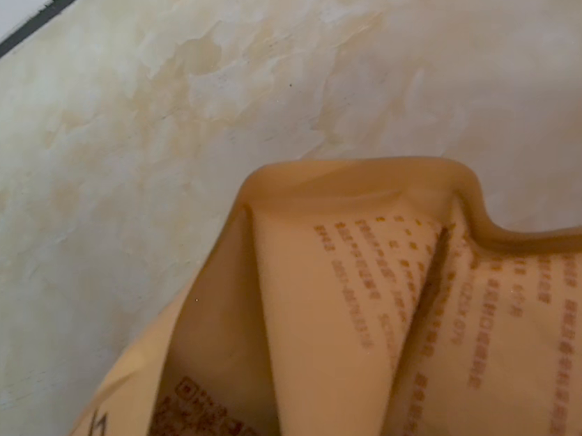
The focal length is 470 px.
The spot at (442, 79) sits 21cm from the camera.
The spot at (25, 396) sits 33cm from the camera.
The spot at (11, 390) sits 33cm from the camera.
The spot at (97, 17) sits 34cm from the camera.
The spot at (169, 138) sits 29cm from the camera.
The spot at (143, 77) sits 31cm from the camera.
